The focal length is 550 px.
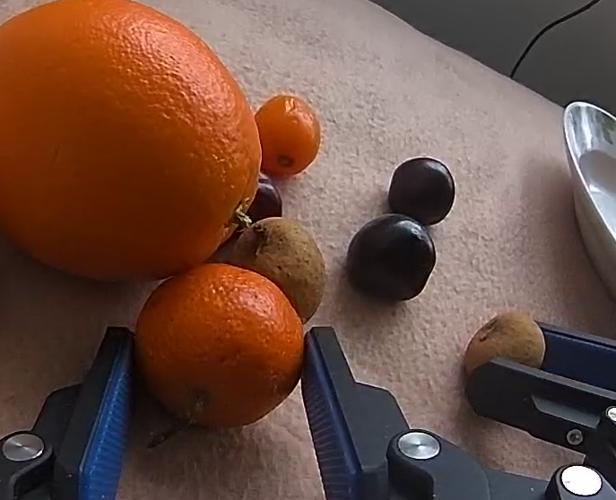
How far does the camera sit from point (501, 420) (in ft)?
0.509

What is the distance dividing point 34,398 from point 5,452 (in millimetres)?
33

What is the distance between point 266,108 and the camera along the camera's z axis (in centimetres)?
17.7

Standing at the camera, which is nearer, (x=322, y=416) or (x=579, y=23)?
(x=322, y=416)

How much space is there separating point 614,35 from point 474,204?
1.288ft

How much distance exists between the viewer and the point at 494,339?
0.165 metres

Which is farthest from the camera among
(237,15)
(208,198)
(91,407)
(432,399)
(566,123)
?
(566,123)

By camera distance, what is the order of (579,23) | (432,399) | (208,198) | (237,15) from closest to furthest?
1. (208,198)
2. (432,399)
3. (237,15)
4. (579,23)

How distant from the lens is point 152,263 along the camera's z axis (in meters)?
0.111

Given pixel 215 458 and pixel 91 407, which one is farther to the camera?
pixel 215 458

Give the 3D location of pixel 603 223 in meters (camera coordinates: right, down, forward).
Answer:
(0.128, -0.008, 0.212)

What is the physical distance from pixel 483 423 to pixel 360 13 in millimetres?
220

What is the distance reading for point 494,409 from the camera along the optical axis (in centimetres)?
15.6

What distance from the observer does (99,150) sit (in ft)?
0.312

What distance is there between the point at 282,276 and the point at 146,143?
0.051 metres

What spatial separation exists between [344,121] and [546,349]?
0.118 metres

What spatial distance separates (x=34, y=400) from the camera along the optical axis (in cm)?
10.4

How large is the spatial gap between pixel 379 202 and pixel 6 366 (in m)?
0.139

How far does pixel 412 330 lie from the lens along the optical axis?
6.79 inches

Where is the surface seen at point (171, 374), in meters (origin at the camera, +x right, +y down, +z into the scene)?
(-0.027, 0.025, 0.106)

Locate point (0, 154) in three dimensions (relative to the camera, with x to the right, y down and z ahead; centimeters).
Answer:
(-5.9, -1.8, 9.4)

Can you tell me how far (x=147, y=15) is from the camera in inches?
4.25

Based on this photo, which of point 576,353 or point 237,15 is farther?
point 237,15
